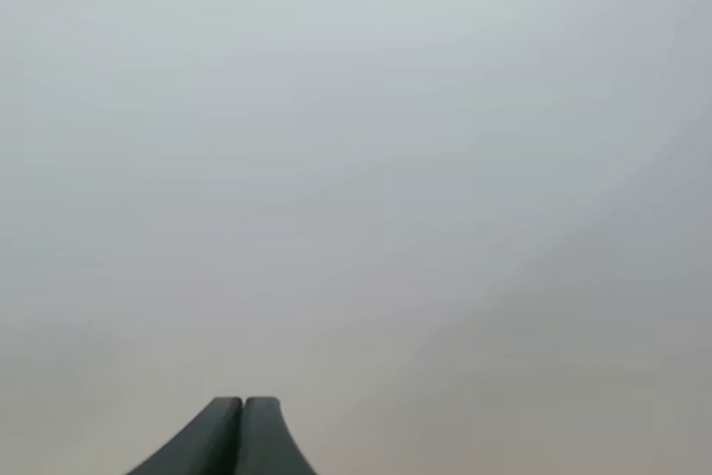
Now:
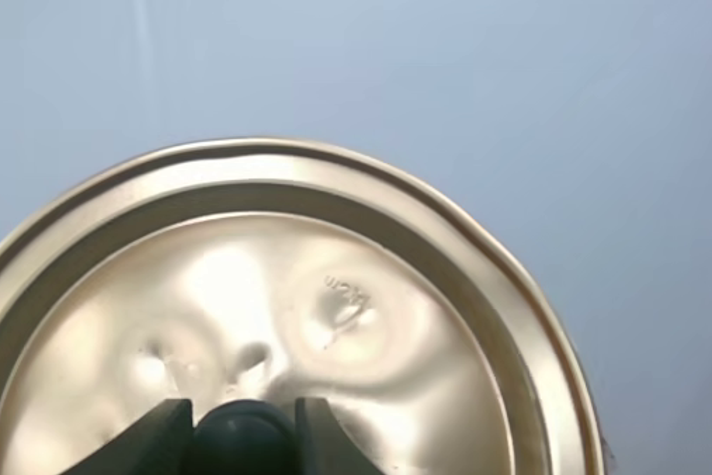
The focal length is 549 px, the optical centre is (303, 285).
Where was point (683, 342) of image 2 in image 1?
[628, 127]
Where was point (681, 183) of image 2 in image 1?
out of view
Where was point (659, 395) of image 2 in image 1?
[592, 167]
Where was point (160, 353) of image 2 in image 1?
out of view
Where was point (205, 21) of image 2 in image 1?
out of view
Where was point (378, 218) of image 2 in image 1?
out of view
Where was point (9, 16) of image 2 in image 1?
out of view
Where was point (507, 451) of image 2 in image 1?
out of view
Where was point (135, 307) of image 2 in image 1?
out of view
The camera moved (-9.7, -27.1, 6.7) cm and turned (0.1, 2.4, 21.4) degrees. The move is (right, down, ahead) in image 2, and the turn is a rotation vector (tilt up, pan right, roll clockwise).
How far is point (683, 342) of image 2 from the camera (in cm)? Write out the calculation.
Match in image 1: (628, 127)
Lens distortion: small
Without the rotation = (628, 127) rotated by (-0.1, -2.4, -21.4) degrees = (521, 30)
Disparity in y = 30 - 342 = -312 px
Pixels from centre = 30 - 285 = -255 px
Depth = (focal length * move down - pixels from centre * move ahead) / disparity = (549 * (-27.1) - (-255) * 6.7) / (-312) = (-14877.9 - (-1708.5)) / (-312) = -13169.4 / (-312) = 42.2 cm
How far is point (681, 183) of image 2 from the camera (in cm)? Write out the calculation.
Match in image 1: out of view, so can't triangulate
Estimated depth ~ 38.7 cm
